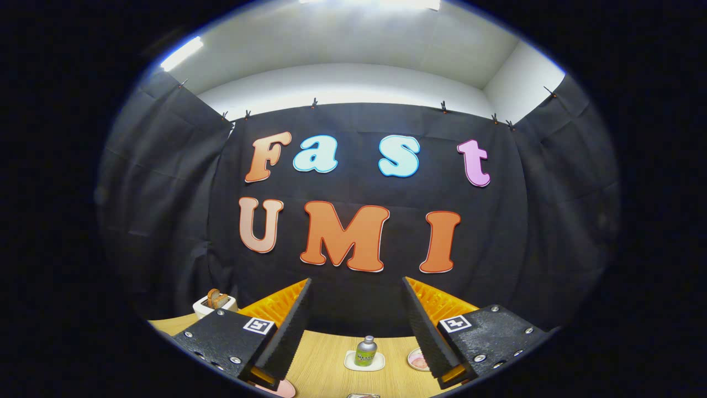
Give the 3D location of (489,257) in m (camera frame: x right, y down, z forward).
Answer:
(0.586, 0.264, 0.621)

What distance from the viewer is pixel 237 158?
92.7 centimetres

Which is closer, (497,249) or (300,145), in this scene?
(497,249)

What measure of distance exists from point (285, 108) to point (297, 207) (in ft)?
3.203

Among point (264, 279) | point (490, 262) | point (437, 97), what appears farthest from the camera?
point (437, 97)

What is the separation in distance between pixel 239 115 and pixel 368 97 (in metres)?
1.154

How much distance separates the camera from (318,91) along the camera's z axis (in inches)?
44.84

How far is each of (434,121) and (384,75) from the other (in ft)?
2.836

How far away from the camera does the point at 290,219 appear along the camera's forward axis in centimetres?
77.2

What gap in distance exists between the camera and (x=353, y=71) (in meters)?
1.185

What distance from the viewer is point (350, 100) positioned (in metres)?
1.075

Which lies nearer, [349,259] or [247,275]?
[349,259]

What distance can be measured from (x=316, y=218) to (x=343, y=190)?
17.6cm

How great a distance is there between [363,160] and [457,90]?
4.122ft

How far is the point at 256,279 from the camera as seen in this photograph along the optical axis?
753 millimetres

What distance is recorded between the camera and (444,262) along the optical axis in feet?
2.122

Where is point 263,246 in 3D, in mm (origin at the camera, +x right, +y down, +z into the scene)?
(-452, 220, 769)

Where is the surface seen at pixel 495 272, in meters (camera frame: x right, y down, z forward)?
(0.634, 0.348, 0.601)

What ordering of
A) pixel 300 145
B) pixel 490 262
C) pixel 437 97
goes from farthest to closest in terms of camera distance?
1. pixel 437 97
2. pixel 300 145
3. pixel 490 262

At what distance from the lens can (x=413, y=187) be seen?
719mm

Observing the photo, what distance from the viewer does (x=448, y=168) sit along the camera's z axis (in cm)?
71.6

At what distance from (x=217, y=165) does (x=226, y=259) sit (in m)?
0.703

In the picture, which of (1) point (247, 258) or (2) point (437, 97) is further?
(2) point (437, 97)
